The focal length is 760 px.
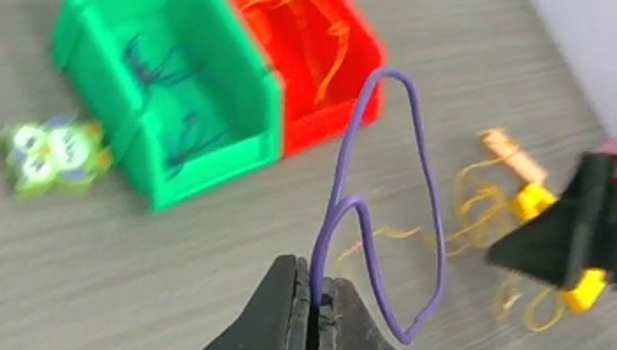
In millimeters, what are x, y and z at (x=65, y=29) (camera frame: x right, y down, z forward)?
(-179, -108, 568)

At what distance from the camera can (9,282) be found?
50.7cm

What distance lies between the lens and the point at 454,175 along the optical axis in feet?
2.46

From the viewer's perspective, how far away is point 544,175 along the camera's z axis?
0.82m

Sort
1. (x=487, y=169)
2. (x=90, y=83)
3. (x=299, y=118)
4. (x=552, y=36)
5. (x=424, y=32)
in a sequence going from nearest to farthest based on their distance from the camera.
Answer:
1. (x=90, y=83)
2. (x=299, y=118)
3. (x=487, y=169)
4. (x=424, y=32)
5. (x=552, y=36)

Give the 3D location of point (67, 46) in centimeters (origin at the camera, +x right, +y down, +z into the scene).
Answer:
(-18.0, -9.6, 57.4)

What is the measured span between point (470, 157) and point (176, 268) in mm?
346

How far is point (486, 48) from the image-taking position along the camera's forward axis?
0.87m

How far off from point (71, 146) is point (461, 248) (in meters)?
0.36

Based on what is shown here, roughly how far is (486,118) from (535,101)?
0.09m

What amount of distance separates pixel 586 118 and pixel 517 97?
106mm

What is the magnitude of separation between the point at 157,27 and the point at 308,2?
0.450 feet

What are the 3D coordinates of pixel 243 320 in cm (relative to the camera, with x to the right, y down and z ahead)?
(-0.9, 2.1, 10.8)

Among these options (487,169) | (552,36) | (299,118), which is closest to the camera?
(299,118)

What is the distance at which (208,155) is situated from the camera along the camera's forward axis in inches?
22.49

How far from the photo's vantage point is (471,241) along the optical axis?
0.72 m

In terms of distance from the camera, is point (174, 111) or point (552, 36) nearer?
point (174, 111)

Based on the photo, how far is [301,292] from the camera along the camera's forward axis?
0.12 meters

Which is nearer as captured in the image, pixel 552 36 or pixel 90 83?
pixel 90 83

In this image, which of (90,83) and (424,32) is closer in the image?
(90,83)

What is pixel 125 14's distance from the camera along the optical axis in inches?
24.60

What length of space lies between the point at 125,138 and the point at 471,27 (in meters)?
0.48

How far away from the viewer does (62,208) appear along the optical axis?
1.796 ft
